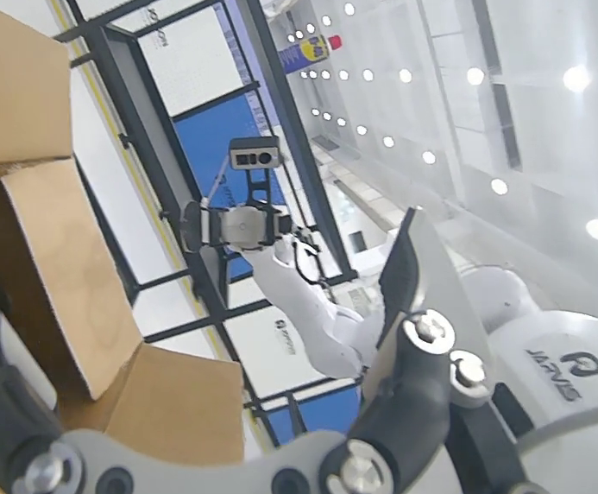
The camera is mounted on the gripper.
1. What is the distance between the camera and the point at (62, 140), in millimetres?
Around 383 millimetres
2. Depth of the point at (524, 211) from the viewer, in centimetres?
Around 565.5 centimetres
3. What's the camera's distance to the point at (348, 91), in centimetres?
Around 660.4 centimetres
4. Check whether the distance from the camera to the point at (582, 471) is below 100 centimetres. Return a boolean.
True
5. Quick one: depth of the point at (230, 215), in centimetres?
Around 51.1 centimetres
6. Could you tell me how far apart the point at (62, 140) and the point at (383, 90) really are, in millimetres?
Around 6568 millimetres
